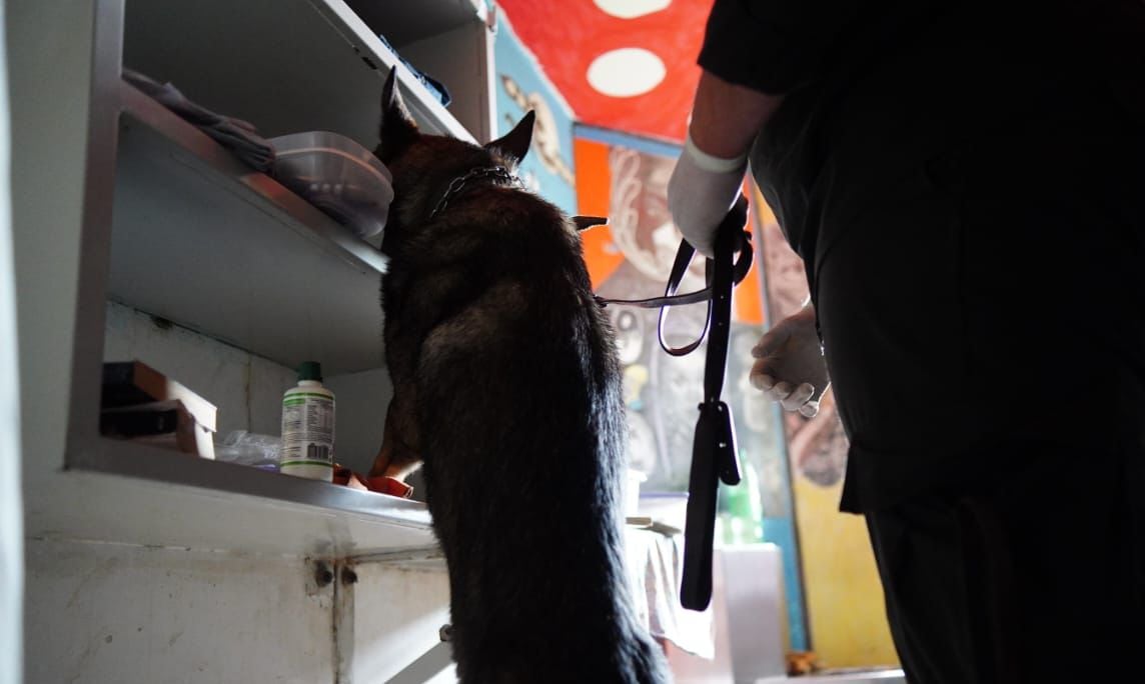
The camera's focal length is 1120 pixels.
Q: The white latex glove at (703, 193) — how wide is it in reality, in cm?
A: Roughly 8.9 cm.
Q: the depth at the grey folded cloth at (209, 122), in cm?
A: About 138.1 cm from the camera.
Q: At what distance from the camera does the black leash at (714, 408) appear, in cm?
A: Looks like 139.2 cm.
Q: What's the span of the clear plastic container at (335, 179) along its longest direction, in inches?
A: It comes to about 7.7 in.
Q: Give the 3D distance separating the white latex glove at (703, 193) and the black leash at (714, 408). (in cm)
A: Roughly 27.8 cm in a straight line.
